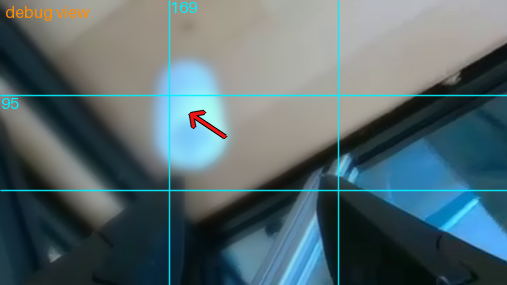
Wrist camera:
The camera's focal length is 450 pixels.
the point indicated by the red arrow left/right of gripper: left
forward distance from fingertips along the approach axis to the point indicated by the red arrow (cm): 9
